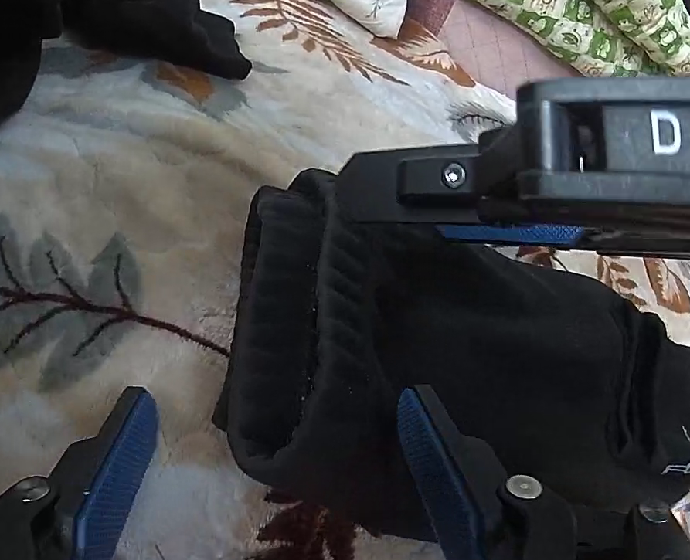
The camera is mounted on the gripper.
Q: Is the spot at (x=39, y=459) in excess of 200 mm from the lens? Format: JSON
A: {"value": false}
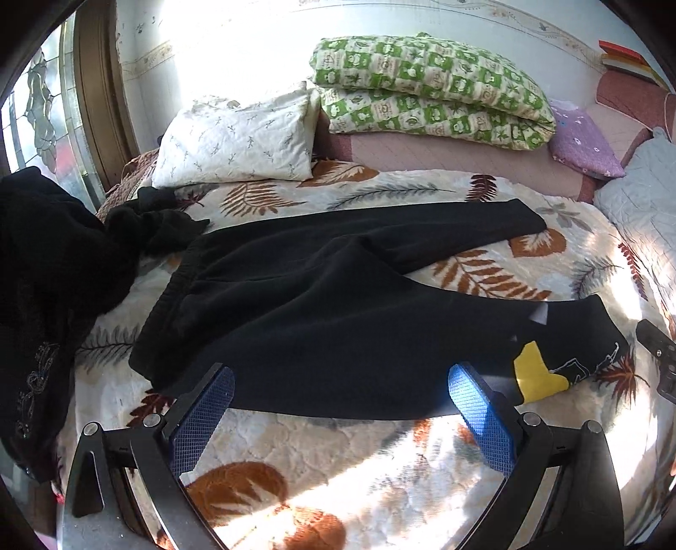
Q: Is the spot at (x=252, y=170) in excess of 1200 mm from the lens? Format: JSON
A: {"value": false}
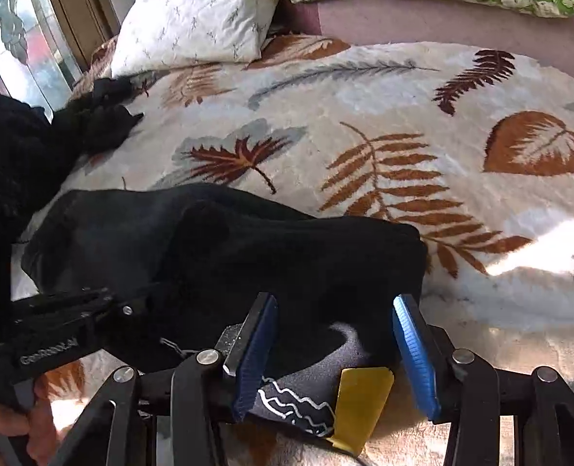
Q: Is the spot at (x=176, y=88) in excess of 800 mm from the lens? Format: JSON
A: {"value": false}
